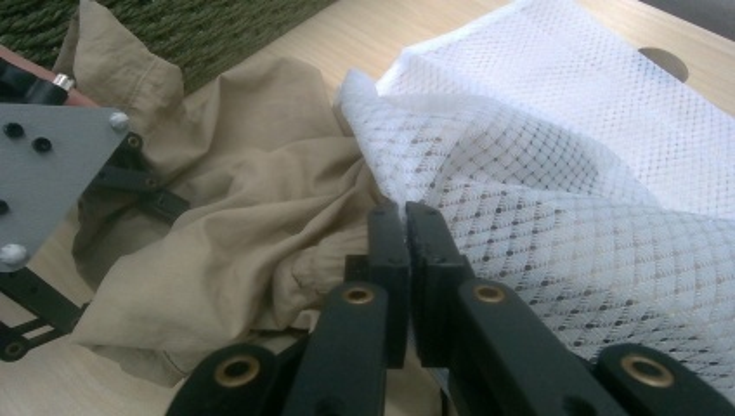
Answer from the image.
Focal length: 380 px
depth at the garment near (243, 227):
17.3 cm
depth order the point at (274, 175) vs the point at (626, 165) - farther:
the point at (626, 165)
the point at (149, 222) depth from viewpoint:
19.4 cm
distance from the point at (108, 373) to the point at (149, 222):
9.3 cm
camera-to-point at (108, 373) distance:
20.9 cm
nearer to lens (the point at (512, 56) / the point at (54, 305)):
the point at (54, 305)
